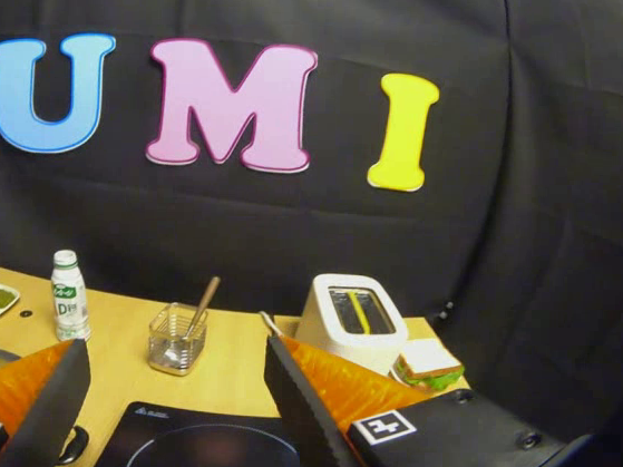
How far is pixel (270,52) from where the picture was taken? I need it in mm. 743 mm
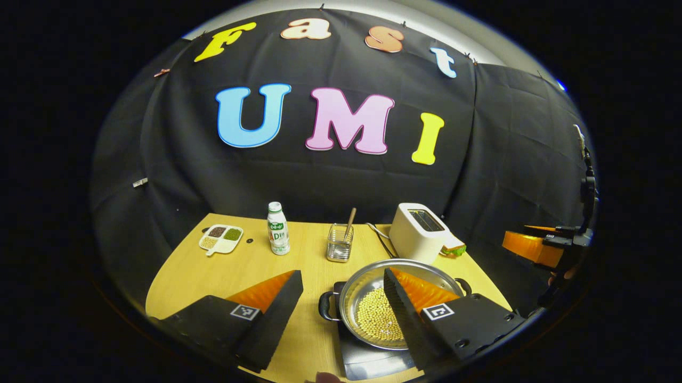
How far is pixel (303,241) from where the picture was taken? I need it in mm. 603 mm
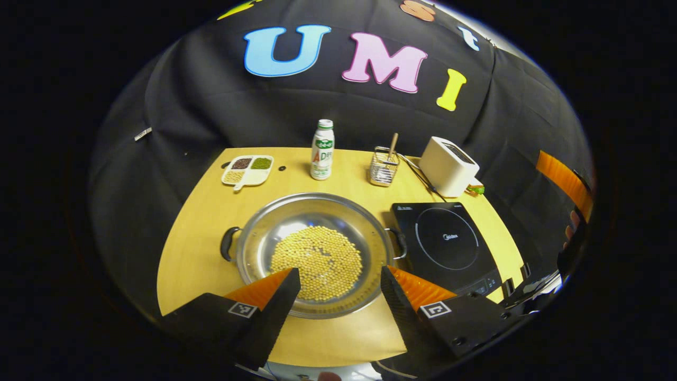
How far is pixel (248,306) from where the picture was taken? I need it in mm. 66 mm
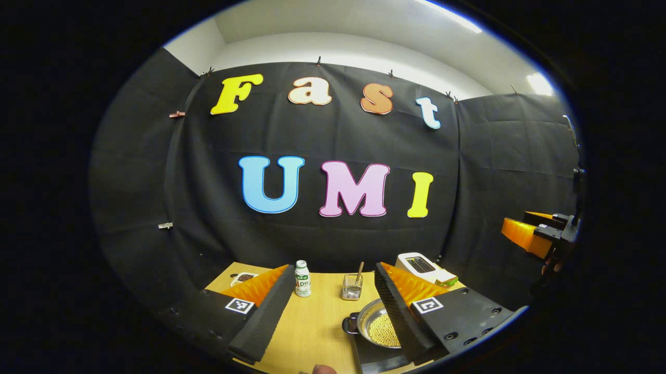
How far is pixel (266,256) from where the picture was taken? I need it in mm. 794 mm
